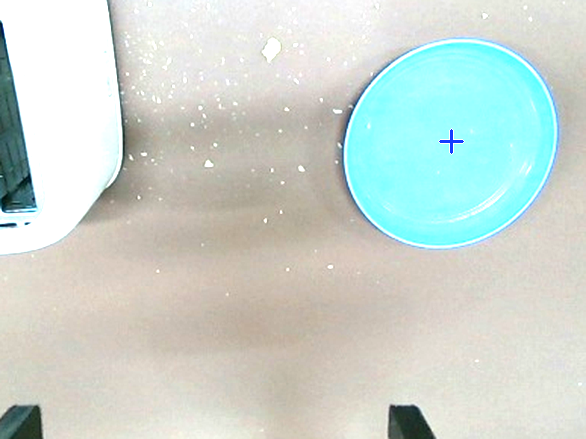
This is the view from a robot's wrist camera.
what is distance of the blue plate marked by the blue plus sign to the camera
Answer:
0.558 m
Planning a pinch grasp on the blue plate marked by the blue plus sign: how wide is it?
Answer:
0.199 m
